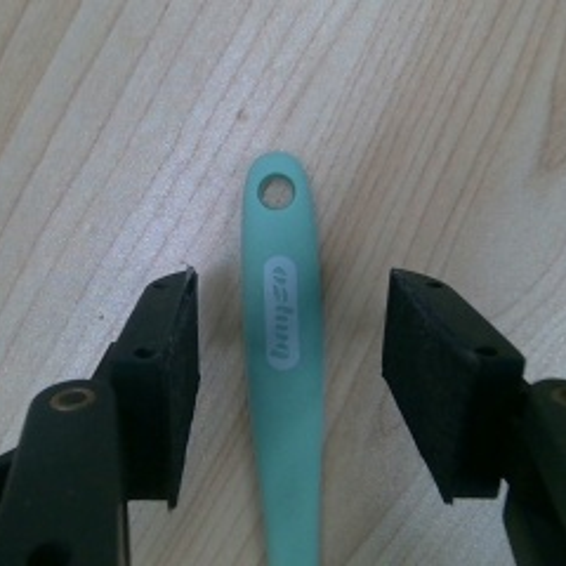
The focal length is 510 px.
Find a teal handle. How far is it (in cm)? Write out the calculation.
Pixel: (284, 317)
Edge pixels: (248, 359), (321, 359)
Size in pixels = 321 - 248 = 73 px
Actual size ≈ 1.6 cm
Depth = focal length * actual size / size in pixels = 510 * 1.6 / 73 = 11.2 cm
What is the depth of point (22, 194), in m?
0.12
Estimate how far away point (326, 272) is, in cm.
11.9
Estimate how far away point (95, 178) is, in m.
0.12
